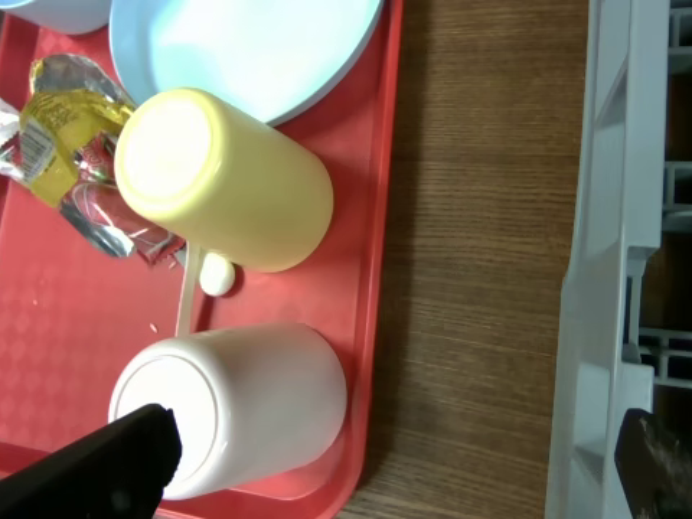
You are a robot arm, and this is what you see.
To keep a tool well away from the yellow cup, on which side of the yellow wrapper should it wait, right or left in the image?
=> left
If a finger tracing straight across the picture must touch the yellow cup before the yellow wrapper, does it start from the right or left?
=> right
